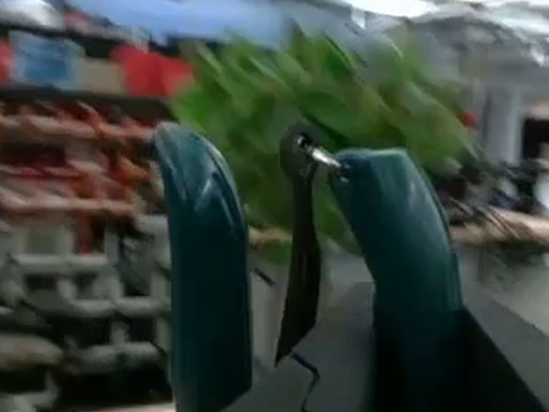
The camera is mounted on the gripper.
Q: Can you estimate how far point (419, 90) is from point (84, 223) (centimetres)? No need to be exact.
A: About 190 centimetres, straight-line.
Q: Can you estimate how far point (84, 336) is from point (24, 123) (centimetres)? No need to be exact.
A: About 76 centimetres, straight-line.
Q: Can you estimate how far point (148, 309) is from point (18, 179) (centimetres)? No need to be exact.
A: About 63 centimetres, straight-line.
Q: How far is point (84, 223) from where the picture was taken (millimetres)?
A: About 2125 millimetres from the camera.
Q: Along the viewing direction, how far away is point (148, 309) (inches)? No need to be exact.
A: Close to 86 inches.
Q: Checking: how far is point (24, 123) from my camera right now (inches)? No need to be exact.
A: Close to 80 inches.
